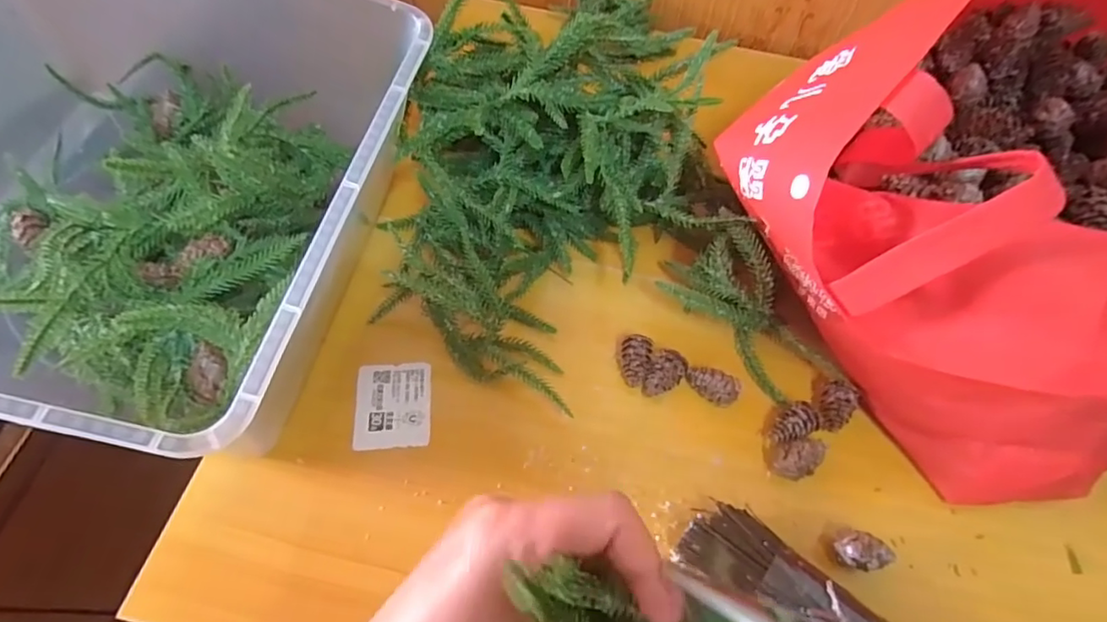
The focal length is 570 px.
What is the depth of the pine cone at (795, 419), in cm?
37.5
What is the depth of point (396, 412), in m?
0.38
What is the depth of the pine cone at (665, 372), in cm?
39.0
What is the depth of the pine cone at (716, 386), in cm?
38.5
